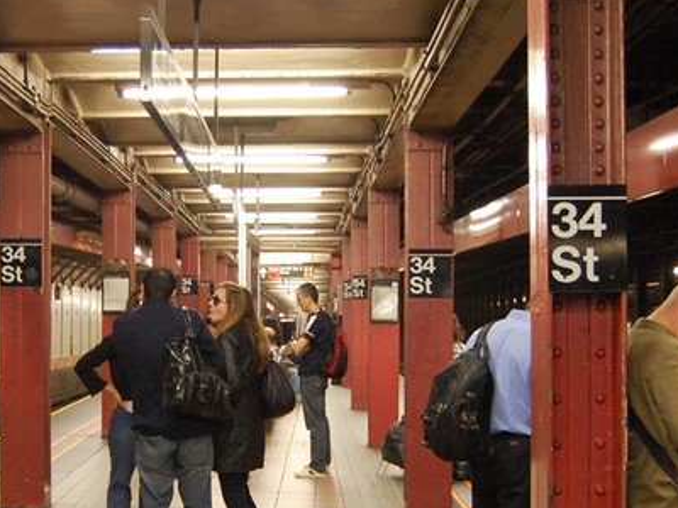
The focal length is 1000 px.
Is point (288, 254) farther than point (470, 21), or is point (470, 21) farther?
point (288, 254)

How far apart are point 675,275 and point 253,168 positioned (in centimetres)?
671

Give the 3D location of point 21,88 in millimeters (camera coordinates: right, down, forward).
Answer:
(-2539, -1318, 7932)

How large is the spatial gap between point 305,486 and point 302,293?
2.03m

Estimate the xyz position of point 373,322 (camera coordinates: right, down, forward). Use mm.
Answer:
(422, 865, 12545)

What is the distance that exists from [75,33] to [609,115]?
4.78 metres

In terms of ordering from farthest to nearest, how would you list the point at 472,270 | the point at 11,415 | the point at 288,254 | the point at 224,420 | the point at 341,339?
1. the point at 288,254
2. the point at 472,270
3. the point at 341,339
4. the point at 11,415
5. the point at 224,420

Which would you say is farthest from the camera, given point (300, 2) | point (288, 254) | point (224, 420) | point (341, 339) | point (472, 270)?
point (288, 254)

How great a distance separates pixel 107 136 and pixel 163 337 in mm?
7318

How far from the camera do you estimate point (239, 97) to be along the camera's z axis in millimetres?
10308

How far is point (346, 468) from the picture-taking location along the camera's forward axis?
11.0 metres

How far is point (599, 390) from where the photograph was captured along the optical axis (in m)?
3.73

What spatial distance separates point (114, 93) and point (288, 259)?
24.7 metres

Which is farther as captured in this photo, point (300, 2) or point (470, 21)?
point (300, 2)

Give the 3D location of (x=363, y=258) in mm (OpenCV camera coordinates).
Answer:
(414, 91, 17877)

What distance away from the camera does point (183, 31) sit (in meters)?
7.60

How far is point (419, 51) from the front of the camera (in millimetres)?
8740

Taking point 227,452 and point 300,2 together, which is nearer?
point 227,452

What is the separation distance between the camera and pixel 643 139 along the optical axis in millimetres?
5713

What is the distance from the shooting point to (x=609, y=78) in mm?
3915

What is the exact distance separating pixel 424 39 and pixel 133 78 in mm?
2904

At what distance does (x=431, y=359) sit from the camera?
8.49 metres

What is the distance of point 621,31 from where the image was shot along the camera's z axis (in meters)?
3.95
